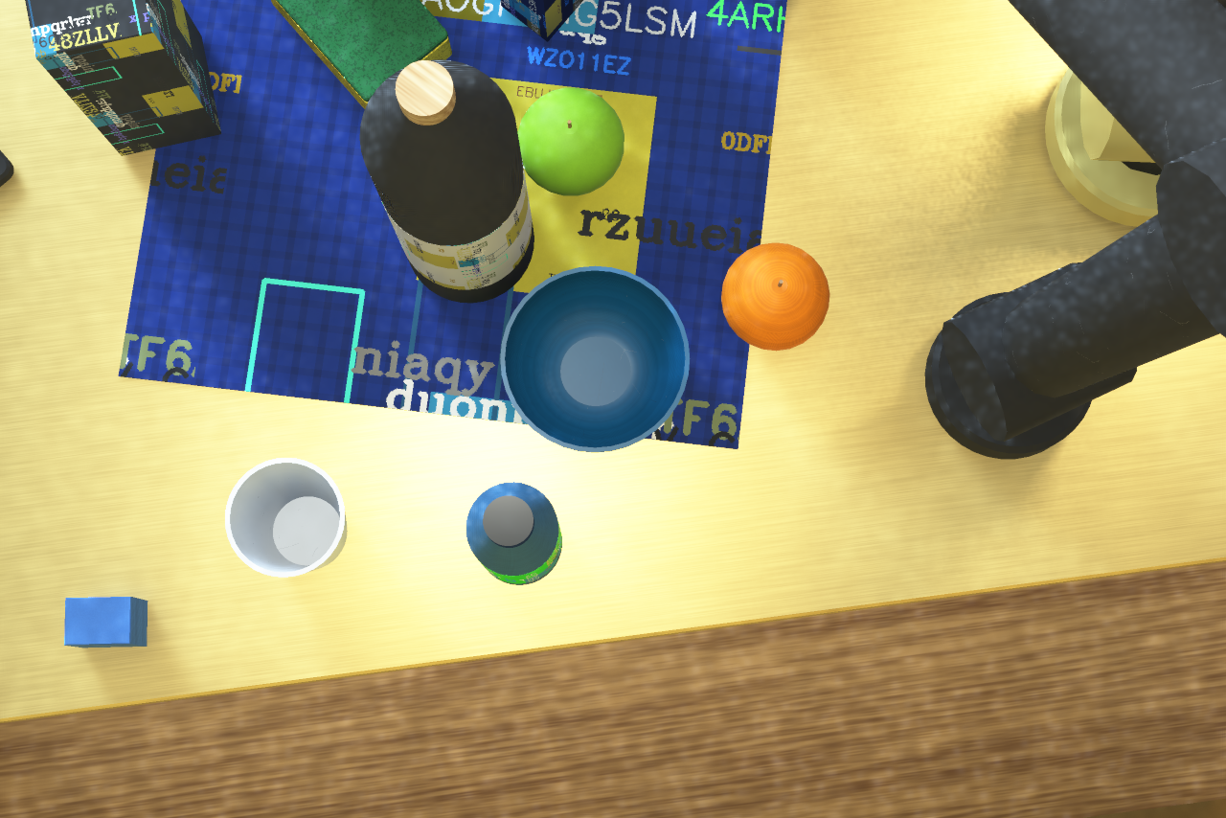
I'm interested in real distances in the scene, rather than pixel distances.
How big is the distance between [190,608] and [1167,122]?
73.4 cm

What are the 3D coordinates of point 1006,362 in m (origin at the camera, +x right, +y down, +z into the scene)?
(0.235, -0.028, 1.114)

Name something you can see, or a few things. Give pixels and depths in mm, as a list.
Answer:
- bottle (514, 533): 1100 mm
- block (105, 622): 1186 mm

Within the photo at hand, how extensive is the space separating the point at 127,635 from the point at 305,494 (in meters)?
0.14

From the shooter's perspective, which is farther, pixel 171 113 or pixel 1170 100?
pixel 171 113

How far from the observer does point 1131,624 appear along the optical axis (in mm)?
1913

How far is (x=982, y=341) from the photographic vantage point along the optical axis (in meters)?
1.12

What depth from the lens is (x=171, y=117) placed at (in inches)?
48.41

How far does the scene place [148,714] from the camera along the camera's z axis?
1898mm

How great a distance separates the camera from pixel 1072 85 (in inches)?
49.33

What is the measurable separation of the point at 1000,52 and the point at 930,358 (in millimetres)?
229

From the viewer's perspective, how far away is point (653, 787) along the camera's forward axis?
1886 mm

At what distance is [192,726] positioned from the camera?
1.90m

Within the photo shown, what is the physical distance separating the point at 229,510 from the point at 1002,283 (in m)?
0.54

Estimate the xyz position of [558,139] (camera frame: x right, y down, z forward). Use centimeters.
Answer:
(-3.5, -17.6, 121.4)

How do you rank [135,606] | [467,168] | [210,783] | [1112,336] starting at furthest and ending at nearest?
[210,783], [135,606], [467,168], [1112,336]

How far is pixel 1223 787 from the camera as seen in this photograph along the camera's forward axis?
6.186ft

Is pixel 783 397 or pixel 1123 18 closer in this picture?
pixel 1123 18
